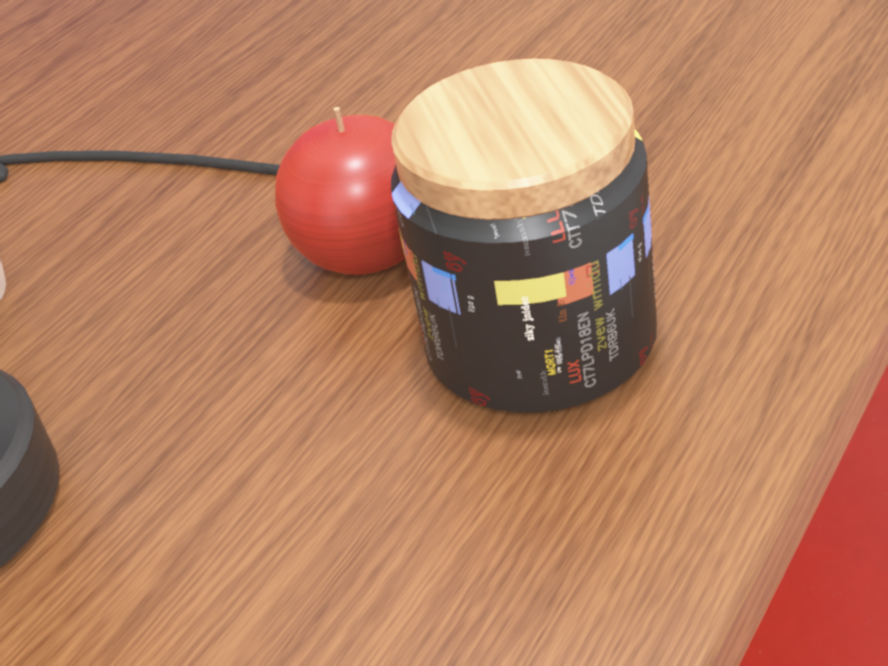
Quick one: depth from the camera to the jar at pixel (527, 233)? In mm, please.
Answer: 416 millimetres
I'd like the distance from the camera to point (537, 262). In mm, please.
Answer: 421 millimetres
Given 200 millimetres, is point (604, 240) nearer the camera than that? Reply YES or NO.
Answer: NO
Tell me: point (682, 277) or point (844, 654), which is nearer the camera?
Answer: Point (682, 277)
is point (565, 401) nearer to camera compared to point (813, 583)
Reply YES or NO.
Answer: YES
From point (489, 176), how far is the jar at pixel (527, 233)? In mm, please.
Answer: 22 millimetres
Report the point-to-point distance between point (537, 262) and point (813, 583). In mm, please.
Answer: 852 millimetres
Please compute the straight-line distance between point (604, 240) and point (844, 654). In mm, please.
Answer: 808 millimetres
